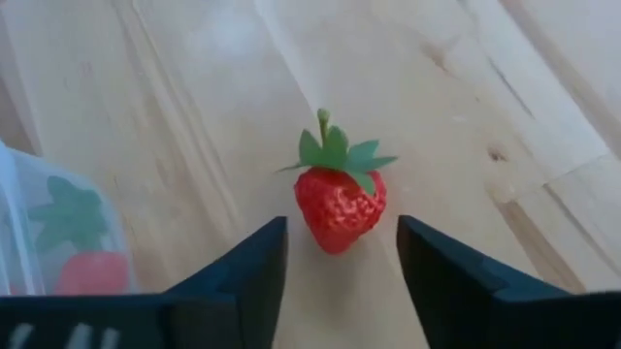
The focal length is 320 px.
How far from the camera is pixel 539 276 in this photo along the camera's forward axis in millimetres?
111

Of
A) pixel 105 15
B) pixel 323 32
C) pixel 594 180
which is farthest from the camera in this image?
pixel 105 15

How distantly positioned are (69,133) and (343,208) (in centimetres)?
15.2

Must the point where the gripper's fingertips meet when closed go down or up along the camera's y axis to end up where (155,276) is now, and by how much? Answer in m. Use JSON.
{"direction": "down", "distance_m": 0.027}

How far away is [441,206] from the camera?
4.77 inches

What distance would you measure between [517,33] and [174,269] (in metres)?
0.175

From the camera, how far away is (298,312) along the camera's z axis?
12.6 centimetres

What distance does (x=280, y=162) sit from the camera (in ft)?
0.449

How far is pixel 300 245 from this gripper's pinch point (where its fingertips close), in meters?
0.028

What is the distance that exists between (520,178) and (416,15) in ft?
0.263

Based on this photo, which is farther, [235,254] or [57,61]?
[57,61]

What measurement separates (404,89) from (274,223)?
78 millimetres

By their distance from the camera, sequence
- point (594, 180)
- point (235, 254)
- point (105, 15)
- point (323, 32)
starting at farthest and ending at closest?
point (105, 15) > point (323, 32) > point (594, 180) > point (235, 254)

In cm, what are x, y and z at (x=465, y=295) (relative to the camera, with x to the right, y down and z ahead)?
(3.2, 2.5, 6.6)

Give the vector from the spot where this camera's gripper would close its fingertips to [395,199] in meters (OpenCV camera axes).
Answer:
(0.022, -0.009, 0.016)

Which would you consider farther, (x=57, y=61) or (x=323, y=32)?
(x=57, y=61)

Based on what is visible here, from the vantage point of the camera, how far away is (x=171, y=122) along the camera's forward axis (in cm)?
15.0

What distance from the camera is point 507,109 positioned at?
12.2 cm

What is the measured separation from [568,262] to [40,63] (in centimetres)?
26.5

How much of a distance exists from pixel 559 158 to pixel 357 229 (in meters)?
0.082

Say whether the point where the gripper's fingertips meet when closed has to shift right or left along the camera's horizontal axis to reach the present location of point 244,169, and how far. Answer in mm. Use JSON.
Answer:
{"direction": "left", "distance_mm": 42}

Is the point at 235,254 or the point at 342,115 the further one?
the point at 342,115

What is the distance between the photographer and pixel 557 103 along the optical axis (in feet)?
0.389

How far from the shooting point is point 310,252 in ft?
0.421

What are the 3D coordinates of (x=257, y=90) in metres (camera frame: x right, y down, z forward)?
(-0.026, -0.039, 0.144)

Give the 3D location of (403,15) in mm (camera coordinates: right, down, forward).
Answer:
(39, -69, 136)

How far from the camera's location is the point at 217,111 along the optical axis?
5.77 inches
